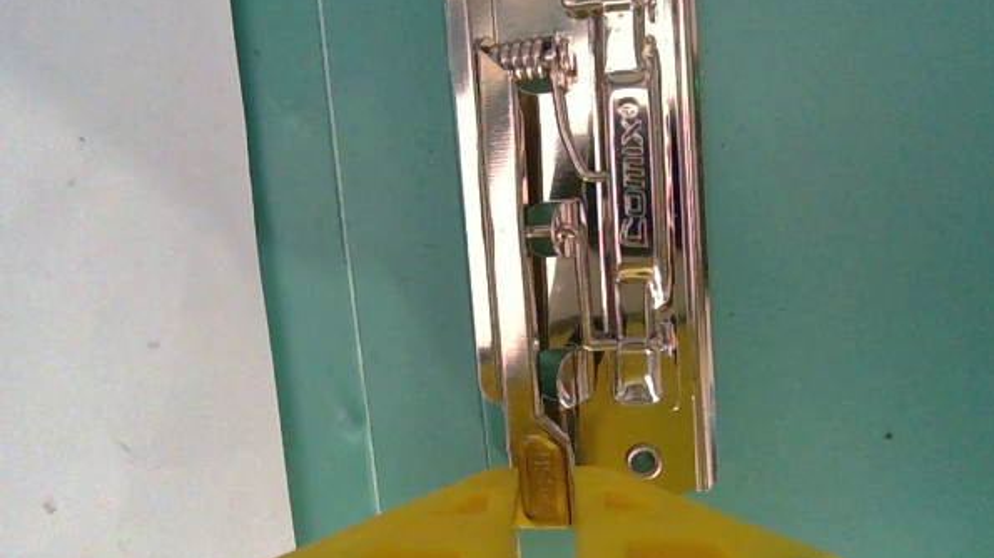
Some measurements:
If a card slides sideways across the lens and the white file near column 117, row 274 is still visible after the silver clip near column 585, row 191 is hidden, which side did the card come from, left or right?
Right
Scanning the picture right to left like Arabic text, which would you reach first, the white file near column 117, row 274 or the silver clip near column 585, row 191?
The silver clip
